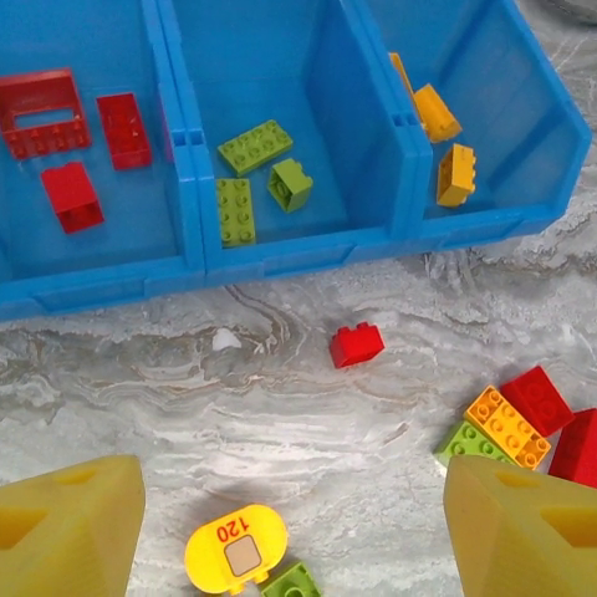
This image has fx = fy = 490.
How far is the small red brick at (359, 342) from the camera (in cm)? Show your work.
Real size: about 4.0 cm
Edge pixels: (330, 352), (381, 335)
Size in the image = sqrt((381 - 330)^2 + (352 - 335)^2) = 54 px
Depth = focal length * real size / size in the image = 490 * 4.0 / 54 = 36.3 cm
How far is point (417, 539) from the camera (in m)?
0.342
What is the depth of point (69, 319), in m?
0.362
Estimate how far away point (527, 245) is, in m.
0.461
